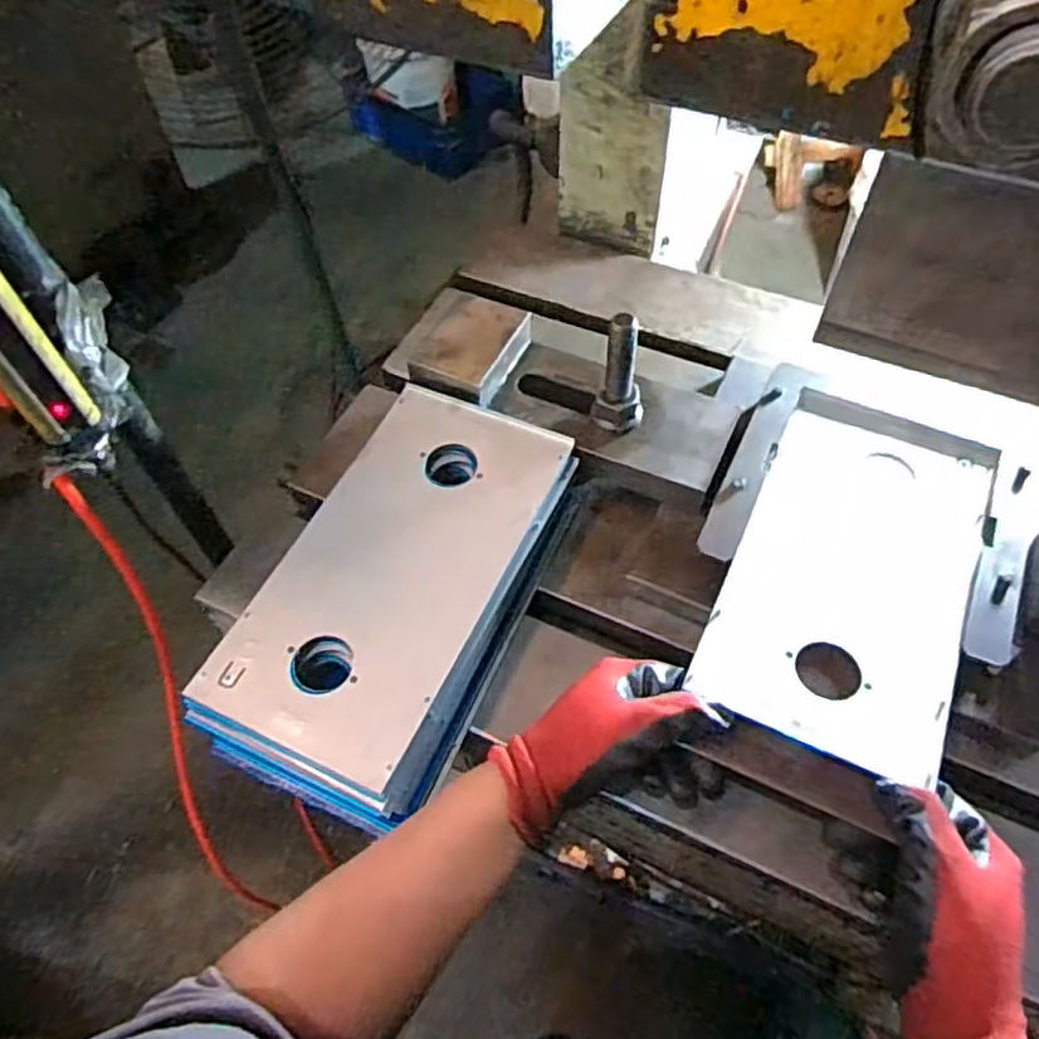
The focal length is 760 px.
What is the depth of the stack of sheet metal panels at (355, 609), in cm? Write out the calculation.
Edge pixels: (477, 405), (284, 791)
Actual span ≈ 30.4 cm
Span in pixels = √((477 − 284)² + (791 − 405)²) = 432 px
Distance from the camera = focal length × actual span ÷ span in pixels = 760 × 30.4 ÷ 432 = 53.5 cm
